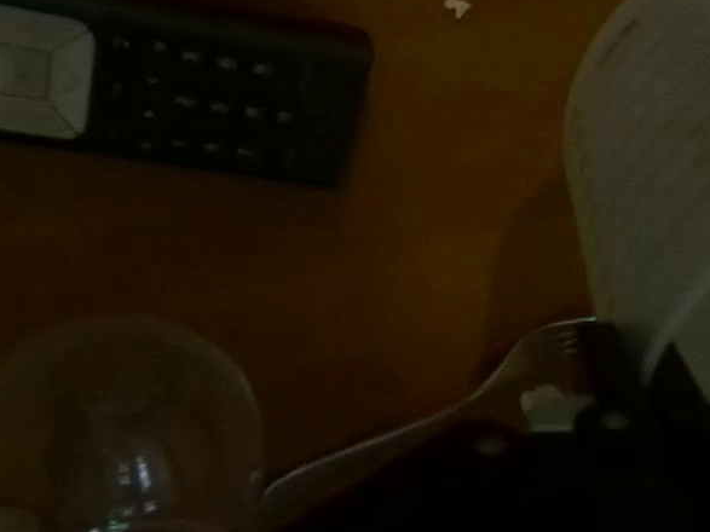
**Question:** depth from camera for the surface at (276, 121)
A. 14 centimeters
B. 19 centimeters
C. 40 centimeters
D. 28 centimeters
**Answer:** D

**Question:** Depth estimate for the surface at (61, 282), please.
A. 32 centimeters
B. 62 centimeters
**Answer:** A

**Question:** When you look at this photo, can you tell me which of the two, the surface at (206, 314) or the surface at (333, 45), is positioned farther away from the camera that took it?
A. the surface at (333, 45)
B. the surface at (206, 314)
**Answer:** B

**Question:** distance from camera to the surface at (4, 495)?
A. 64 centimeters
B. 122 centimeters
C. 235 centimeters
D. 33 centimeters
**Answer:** D

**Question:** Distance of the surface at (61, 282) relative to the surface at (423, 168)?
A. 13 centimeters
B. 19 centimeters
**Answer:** A

